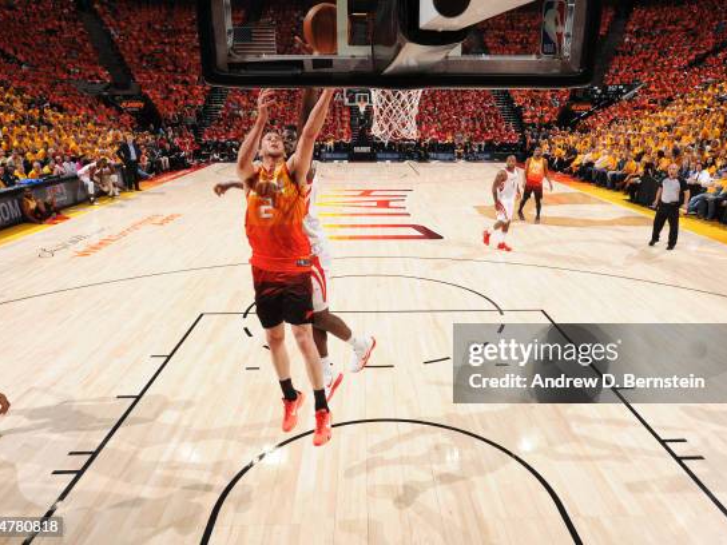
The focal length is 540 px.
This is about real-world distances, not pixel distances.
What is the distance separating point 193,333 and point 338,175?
14.9m

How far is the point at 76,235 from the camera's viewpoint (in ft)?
35.7

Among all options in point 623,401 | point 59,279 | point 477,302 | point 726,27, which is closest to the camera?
point 623,401

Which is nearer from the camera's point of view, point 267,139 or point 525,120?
point 267,139

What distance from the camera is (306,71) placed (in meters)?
2.71

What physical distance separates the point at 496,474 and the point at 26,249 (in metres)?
9.44

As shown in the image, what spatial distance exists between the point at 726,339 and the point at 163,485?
18.6 ft

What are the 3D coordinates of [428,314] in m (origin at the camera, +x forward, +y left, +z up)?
(6.49, -0.78, -0.51)

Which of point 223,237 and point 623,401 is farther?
point 223,237

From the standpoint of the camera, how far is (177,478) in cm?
368

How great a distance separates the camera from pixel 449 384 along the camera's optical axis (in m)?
4.84

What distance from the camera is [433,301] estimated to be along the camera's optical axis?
6956 millimetres

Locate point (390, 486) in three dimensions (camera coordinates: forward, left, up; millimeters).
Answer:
(3529, -181, -1403)

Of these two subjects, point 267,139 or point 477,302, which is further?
point 477,302

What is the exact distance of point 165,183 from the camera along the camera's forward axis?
1862cm

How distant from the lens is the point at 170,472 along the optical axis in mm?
3749

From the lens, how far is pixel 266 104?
3.38 meters

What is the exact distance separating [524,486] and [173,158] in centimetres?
2195

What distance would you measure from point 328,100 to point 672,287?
20.4ft

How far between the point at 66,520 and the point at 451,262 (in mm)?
6485

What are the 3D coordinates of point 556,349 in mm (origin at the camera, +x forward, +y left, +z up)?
(5486, -1984, -789)

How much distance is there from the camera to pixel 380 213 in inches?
511

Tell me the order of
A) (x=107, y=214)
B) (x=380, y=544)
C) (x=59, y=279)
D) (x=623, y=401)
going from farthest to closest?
(x=107, y=214) > (x=59, y=279) > (x=623, y=401) > (x=380, y=544)
